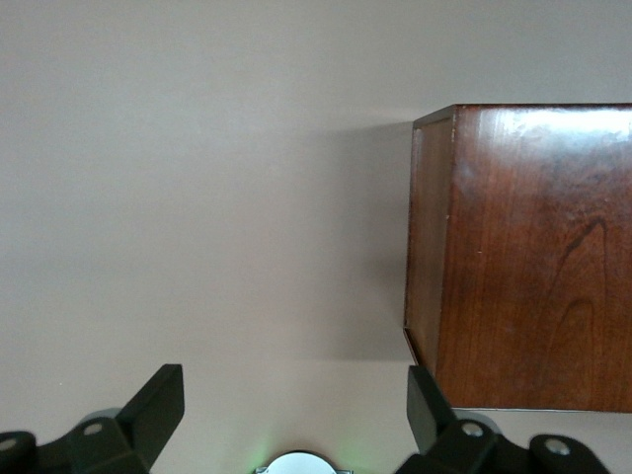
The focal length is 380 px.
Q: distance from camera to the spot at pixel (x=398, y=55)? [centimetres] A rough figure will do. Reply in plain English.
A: Looking through the camera, the spot at pixel (x=398, y=55) is about 56 centimetres away.
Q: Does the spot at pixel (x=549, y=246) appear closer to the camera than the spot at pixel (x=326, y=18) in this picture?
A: Yes
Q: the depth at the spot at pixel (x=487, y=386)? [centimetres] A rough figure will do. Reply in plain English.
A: The camera sees the spot at pixel (x=487, y=386) at a depth of 44 centimetres.
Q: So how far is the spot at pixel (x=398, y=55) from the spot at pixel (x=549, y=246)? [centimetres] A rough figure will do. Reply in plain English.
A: The real-world distance between the spot at pixel (x=398, y=55) and the spot at pixel (x=549, y=246) is approximately 35 centimetres.
